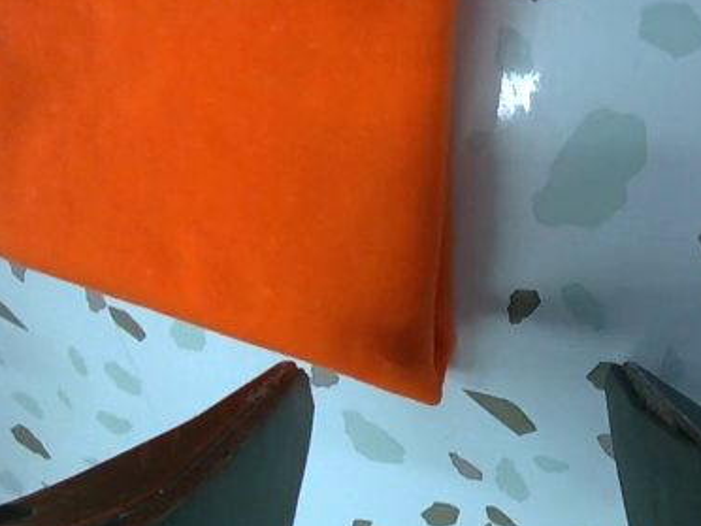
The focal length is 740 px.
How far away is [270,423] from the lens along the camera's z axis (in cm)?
12.1

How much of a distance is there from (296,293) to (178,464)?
0.077 meters

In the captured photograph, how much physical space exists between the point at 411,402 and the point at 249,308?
1.82 inches

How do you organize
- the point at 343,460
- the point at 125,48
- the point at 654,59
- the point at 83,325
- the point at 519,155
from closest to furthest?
the point at 654,59
the point at 519,155
the point at 125,48
the point at 343,460
the point at 83,325

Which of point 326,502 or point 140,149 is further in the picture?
point 326,502

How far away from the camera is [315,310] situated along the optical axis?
16.8cm

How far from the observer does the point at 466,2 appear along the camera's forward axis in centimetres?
12.9

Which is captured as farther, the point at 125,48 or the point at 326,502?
the point at 326,502

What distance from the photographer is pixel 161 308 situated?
192 millimetres

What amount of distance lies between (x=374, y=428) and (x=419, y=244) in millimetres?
71

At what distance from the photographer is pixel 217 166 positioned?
163mm

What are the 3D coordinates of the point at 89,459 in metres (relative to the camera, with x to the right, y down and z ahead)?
(-0.097, 0.074, 0.293)

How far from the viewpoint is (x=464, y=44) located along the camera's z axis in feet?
0.436

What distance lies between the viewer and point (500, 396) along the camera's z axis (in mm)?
169

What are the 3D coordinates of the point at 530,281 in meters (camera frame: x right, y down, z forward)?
(0.037, 0.004, 0.149)

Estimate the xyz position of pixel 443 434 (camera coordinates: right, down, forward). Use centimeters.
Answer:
(2.4, 4.3, 18.5)

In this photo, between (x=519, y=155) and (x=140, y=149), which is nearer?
(x=519, y=155)

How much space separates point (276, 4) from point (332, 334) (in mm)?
70

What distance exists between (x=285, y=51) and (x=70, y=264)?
90 millimetres

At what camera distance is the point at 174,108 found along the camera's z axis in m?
0.161

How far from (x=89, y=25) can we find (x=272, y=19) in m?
0.045

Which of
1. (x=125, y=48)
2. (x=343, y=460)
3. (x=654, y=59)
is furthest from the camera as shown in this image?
(x=343, y=460)

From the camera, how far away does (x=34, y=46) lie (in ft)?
0.556
